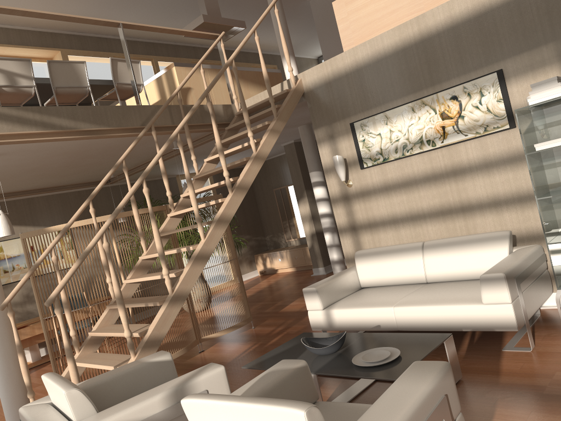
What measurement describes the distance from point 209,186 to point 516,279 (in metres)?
2.80

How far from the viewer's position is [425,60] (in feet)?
14.3

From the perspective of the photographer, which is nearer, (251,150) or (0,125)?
(0,125)

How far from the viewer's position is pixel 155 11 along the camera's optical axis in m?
8.35

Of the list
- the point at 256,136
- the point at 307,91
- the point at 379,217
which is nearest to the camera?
the point at 379,217

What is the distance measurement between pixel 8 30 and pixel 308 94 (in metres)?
5.37

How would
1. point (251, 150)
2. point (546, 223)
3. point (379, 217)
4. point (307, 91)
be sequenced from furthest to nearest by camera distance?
1. point (251, 150)
2. point (307, 91)
3. point (379, 217)
4. point (546, 223)

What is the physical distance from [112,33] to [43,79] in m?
3.60

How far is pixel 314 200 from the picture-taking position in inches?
340

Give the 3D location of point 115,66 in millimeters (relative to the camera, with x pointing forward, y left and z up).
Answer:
(5752, 1949, 1709)

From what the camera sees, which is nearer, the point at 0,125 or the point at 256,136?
the point at 0,125

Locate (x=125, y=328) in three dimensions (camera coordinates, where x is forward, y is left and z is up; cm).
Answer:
(343, 109, -83)

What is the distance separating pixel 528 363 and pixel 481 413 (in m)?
0.68

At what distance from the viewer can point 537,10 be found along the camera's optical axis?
3.72 m

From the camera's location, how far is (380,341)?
323cm

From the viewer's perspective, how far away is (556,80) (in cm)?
325

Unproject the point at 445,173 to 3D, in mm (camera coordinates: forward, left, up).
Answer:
(4425, -1499, 337)

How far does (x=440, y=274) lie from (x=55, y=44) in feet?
24.1

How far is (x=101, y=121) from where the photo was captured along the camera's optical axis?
15.5ft

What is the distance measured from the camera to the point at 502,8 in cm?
388

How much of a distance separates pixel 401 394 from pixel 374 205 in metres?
3.37

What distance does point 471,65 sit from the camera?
411 centimetres

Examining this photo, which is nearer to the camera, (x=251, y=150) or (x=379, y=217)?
(x=379, y=217)
